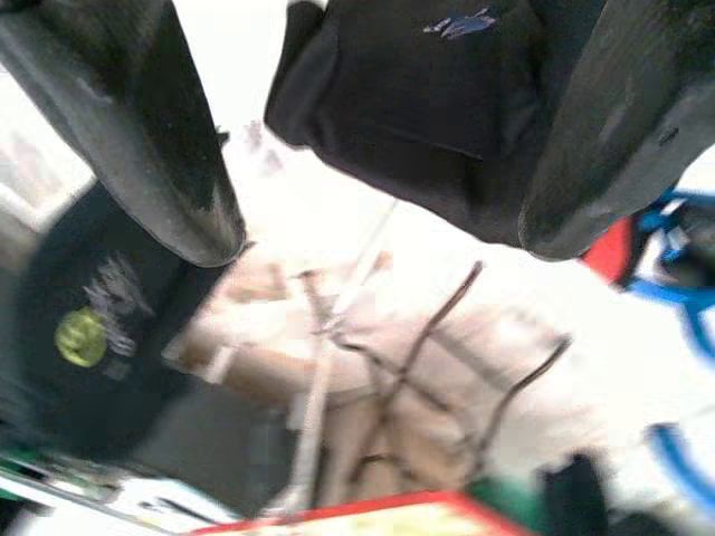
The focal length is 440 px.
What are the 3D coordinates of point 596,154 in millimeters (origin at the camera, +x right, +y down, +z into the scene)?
(39, -20, 73)

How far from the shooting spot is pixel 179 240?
80 mm

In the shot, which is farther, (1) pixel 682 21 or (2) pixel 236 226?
(2) pixel 236 226

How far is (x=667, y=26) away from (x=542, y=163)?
0.036 meters

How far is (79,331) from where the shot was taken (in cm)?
66.0

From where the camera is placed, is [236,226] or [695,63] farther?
[236,226]

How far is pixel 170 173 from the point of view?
6.6 centimetres

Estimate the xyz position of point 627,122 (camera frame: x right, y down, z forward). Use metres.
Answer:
(0.040, -0.023, 0.067)

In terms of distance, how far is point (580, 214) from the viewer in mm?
79

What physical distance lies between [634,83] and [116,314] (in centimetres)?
78.9

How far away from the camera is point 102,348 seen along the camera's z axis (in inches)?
27.54

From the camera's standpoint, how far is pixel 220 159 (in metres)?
0.088

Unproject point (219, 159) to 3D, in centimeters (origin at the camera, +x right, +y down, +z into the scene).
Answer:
(-2.7, -2.2, 8.6)

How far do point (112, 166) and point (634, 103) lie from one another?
76mm

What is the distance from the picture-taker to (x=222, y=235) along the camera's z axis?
8.8 cm

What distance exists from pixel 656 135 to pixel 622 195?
12 millimetres

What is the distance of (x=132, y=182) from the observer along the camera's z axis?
0.209 feet

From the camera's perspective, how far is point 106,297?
69.9cm
